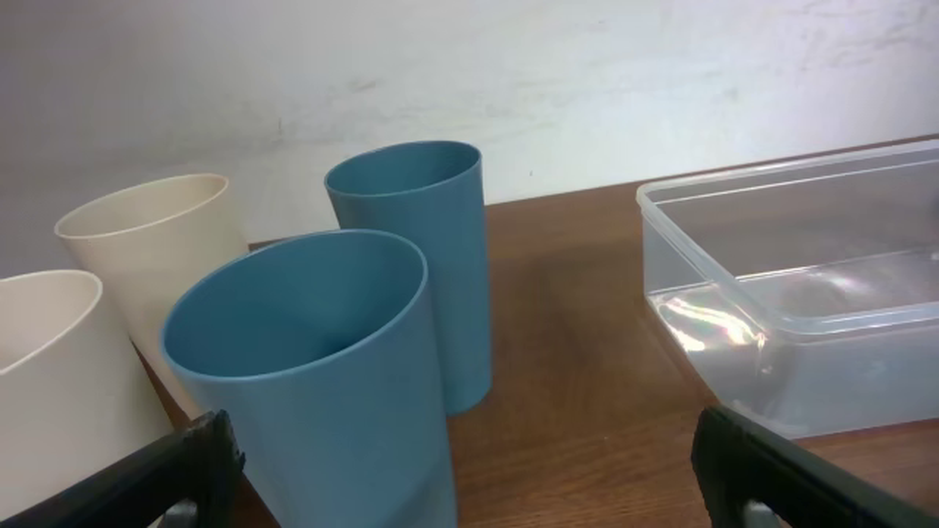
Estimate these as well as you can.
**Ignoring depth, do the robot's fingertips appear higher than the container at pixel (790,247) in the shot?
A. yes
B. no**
B.

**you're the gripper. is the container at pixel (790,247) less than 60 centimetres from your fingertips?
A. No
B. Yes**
B.

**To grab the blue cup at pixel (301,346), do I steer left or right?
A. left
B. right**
A.

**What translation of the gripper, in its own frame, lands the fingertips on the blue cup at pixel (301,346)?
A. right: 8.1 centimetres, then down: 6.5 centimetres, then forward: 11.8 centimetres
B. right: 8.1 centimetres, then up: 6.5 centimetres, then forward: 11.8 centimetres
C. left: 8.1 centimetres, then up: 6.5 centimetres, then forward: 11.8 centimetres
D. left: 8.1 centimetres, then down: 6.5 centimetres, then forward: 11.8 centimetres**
D.

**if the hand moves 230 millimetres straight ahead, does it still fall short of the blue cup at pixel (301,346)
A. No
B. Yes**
A.

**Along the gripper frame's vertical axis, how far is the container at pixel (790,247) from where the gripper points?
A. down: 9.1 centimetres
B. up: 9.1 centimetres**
A.

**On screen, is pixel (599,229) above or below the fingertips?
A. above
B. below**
A.

